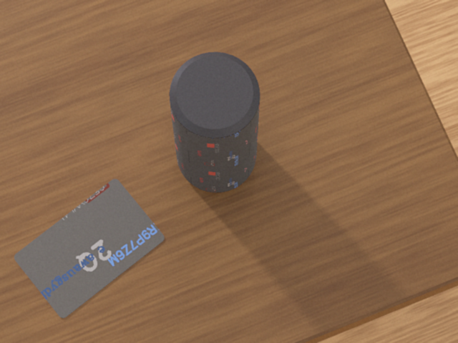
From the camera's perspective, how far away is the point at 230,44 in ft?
3.345

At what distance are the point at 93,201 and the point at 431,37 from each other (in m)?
0.887

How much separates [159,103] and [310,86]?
0.102m

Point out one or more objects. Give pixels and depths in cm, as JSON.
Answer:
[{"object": "card", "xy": [89, 248], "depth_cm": 98.1}]

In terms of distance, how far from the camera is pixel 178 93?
869 millimetres

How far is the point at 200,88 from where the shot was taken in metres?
0.870

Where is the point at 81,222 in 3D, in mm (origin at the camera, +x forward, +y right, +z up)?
(985, -97, -34)

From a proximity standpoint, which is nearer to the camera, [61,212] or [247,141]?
[247,141]

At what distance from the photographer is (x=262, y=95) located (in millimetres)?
1010

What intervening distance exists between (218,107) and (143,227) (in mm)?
148

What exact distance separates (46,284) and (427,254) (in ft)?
0.819

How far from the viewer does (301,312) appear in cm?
97.0

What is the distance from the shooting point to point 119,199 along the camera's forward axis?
990 millimetres

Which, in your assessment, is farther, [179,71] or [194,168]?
[194,168]

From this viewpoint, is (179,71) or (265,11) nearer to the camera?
(179,71)

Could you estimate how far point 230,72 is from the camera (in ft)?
2.862

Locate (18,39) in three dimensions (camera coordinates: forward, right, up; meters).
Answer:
(1.021, -0.144, 0.090)

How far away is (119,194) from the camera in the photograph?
99.1 centimetres
